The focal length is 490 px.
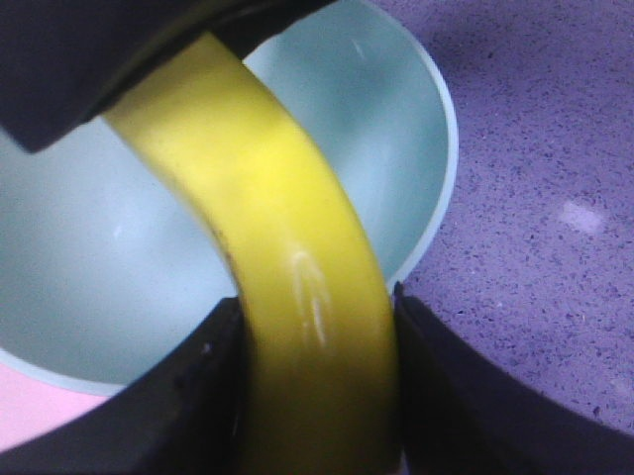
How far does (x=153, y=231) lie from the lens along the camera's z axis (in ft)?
0.811

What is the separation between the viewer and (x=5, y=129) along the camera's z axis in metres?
0.097

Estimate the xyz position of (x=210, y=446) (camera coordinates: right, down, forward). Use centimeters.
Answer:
(-1.7, 3.6, 7.8)

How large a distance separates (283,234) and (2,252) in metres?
0.150

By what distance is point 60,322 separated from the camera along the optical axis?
0.599 feet

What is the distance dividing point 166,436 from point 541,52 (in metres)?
0.360

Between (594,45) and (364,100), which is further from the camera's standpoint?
(594,45)

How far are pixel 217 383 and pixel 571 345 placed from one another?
0.211 meters

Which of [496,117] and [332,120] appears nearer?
[332,120]

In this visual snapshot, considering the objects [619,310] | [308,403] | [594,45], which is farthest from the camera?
[594,45]

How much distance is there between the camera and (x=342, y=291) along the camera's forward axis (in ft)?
0.310

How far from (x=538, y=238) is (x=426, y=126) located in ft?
0.373

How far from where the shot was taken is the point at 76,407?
0.220m

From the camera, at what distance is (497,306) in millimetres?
248

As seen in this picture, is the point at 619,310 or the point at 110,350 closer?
the point at 110,350

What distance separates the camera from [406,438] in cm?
10.3

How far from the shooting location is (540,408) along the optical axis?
6.8 centimetres

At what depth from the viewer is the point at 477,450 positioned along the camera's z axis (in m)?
0.063

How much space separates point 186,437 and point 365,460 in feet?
0.141

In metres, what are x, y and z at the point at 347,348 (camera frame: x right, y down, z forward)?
(0.006, 0.025, 0.093)

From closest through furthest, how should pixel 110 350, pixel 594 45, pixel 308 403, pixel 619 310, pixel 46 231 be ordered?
pixel 308 403 → pixel 110 350 → pixel 46 231 → pixel 619 310 → pixel 594 45

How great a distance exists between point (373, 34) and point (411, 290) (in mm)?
127

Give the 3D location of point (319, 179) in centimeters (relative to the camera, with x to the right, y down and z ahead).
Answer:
(0.0, -0.8, 9.9)
